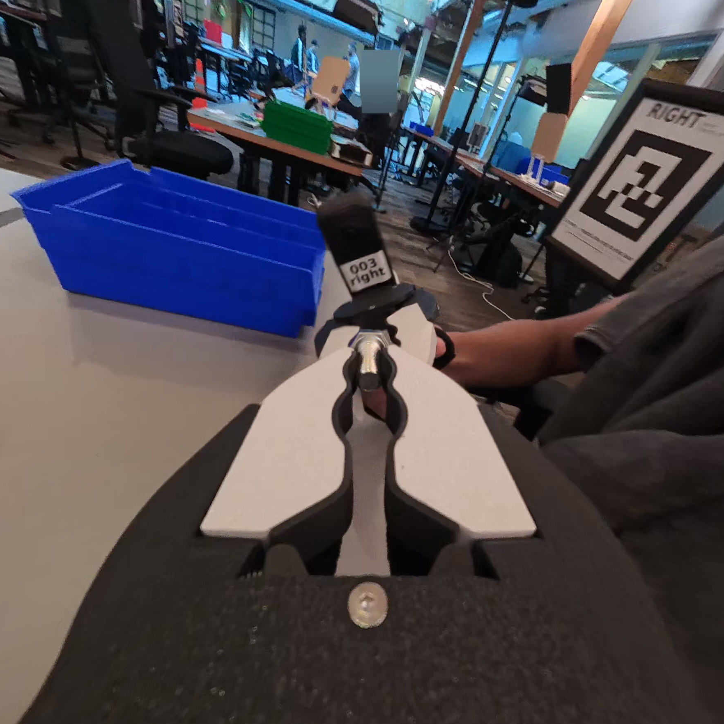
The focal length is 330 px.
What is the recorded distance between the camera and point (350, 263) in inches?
11.28

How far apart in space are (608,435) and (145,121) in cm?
232.8

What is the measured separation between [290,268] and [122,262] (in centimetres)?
17.8

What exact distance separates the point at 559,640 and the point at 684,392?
0.35 meters

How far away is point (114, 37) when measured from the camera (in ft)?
5.37

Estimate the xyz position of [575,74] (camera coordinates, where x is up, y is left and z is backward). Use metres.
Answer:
(2.755, -2.071, -3.229)

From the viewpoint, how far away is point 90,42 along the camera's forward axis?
2.76 metres

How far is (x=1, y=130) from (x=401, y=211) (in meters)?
3.59

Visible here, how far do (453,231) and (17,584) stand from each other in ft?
12.11

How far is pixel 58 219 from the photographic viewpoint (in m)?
0.34

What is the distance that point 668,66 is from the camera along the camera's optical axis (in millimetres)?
3743

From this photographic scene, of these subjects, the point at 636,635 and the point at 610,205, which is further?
the point at 610,205

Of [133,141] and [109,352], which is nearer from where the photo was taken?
[109,352]

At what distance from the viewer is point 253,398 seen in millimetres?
343

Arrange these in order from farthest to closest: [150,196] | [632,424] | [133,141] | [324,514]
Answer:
[133,141], [150,196], [632,424], [324,514]

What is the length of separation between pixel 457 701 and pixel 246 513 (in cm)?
4.5

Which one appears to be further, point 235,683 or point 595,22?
point 595,22

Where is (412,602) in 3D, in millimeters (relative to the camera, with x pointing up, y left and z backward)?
(-36, -8, -47)

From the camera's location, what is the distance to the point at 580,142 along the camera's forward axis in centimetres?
446.6

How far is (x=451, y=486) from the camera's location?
0.07 metres

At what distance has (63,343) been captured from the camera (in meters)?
0.34

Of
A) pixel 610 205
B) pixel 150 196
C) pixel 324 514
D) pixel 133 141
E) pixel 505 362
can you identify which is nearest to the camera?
pixel 324 514

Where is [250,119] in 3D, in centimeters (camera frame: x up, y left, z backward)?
(119.0, 54.5, -170.5)
